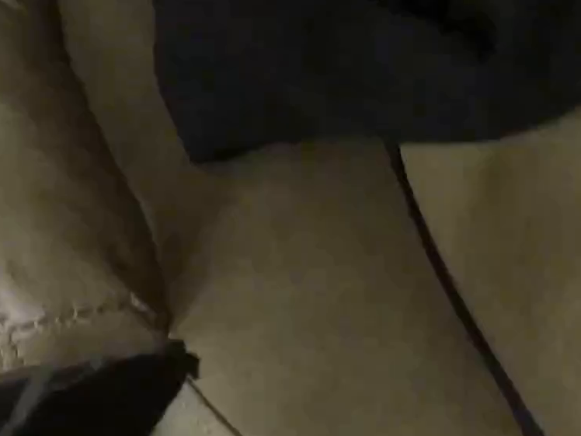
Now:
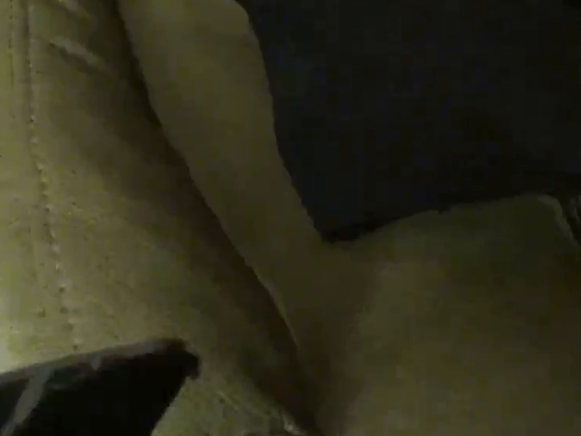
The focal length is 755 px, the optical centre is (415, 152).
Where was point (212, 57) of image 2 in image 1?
[121, 1]
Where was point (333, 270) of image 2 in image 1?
[197, 186]
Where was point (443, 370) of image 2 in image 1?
[274, 269]
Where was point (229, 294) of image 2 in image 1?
[102, 201]
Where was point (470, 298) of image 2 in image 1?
[305, 213]
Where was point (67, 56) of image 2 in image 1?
out of view
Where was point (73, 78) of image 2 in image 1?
out of view
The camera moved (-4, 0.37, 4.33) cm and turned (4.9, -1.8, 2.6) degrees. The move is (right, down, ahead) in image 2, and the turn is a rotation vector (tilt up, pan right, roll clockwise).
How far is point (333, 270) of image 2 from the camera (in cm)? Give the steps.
Same point in image 1: (197, 186)
Lens distortion: small
Without the rotation = (197, 186) rotated by (-4.9, 1.8, -2.6) degrees = (224, 260)
Parallax in x = 224 - 333 = -109 px
Pixels from centre = 224 - 415 = -191 px
Depth = (focal length × move right - pixels from centre × move ahead) / parallax = (755 × (-4) - (-191) × 4.33) / (-109) = (-3020 - (-827.03)) / (-109) = -2192.97 / (-109) = 20.1 cm
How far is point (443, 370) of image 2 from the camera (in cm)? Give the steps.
Same point in image 1: (274, 269)
Lens distortion: small
Without the rotation = (274, 269) rotated by (-4.9, 1.8, -2.6) degrees = (303, 341)
Parallax in x = 303 - 443 = -140 px
Pixels from centre = 303 - 415 = -112 px
Depth = (focal length × move right - pixels from centre × move ahead) / parallax = (755 × (-4) - (-112) × 4.33) / (-140) = (-3020 - (-484.96)) / (-140) = -2535.04 / (-140) = 18.1 cm
